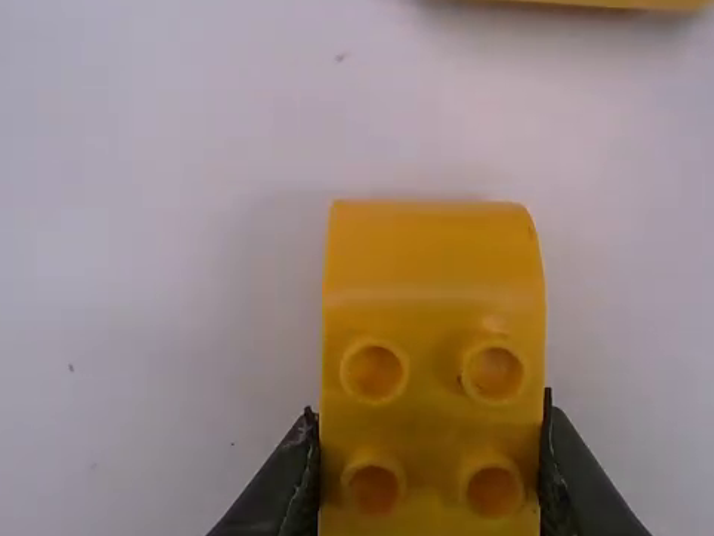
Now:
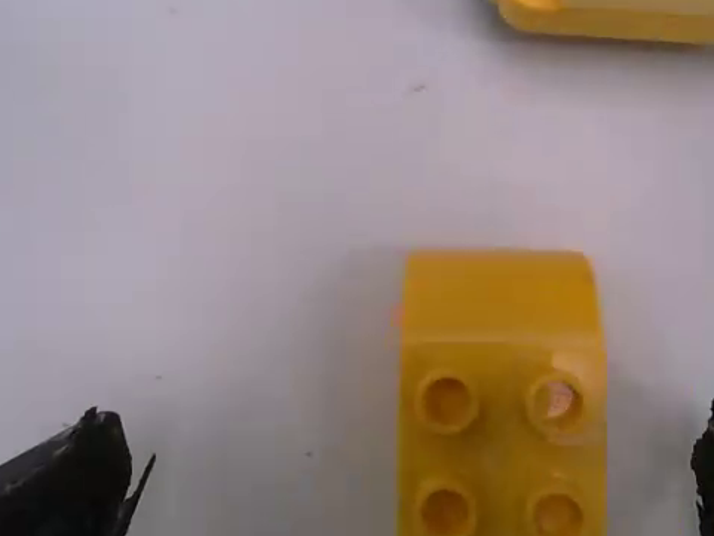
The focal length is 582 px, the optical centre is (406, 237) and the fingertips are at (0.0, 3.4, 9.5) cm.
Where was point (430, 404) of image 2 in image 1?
[357, 373]
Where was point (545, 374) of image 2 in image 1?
[481, 340]
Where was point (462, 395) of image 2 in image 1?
[391, 365]
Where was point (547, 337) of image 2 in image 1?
[483, 298]
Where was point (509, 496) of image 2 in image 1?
[442, 471]
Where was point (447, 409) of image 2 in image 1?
[375, 378]
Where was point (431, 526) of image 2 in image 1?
[358, 506]
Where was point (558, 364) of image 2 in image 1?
[496, 329]
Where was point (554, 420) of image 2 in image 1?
[490, 389]
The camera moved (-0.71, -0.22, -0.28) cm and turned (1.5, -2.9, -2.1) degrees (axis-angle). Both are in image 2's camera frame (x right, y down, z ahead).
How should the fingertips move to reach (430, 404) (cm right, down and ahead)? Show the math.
In image 1: (357, 373)
Lens distortion: small
With the camera's turn undone = (357, 373) rotated by (-1.5, 2.9, 2.1) degrees = (381, 387)
Shift in x = 381 - 430 = -49 px
Pixels from centre = 381 - 406 = -25 px
Depth = (focal length * move right - pixels from centre * move ahead) / shift = (582 * (-0.71) - (-25) * (-0.28)) / (-49) = (-413.22 - 7) / (-49) = -420.22 / (-49) = 8.6 cm
Right of the camera = (x - centre x) * depth / focal length = (430 - 406) * 8.6 / 582 = 0.4 cm
Down from the camera = (y - centre y) * depth / focal length = (404 - 237) * 8.6 / 582 = 2.5 cm
Offset = (right, down, depth) - fingertips = (0.4, 2.5, 8.6) - (0.0, 3.4, 9.5) = (0.4, -0.9, -0.9) cm
Would the fingertips close on that exact spot? maybe
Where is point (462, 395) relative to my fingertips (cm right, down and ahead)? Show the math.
In image 1: (391, 365)
Lens distortion: small
With the camera's turn undone = (391, 365) rotated by (-1.5, 2.9, 2.1) degrees = (415, 381)
Shift in x = 415 - 462 = -47 px
Pixels from centre = 415 - 406 = 9 px
Depth = (focal length * move right - pixels from centre * move ahead) / shift = (582 * (-0.71) - 9 * (-0.28)) / (-47) = (-413.22 - (-2.52)) / (-47) = -410.7 / (-47) = 8.7 cm
Right of the camera = (x - centre x) * depth / focal length = (462 - 406) * 8.7 / 582 = 0.8 cm
Down from the camera = (y - centre y) * depth / focal length = (395 - 237) * 8.7 / 582 = 2.4 cm
Offset = (right, down, depth) - fingertips = (0.8, 2.4, 8.7) - (0.0, 3.4, 9.5) = (0.8, -1.0, -0.8) cm
Would the fingertips close on that exact spot? maybe
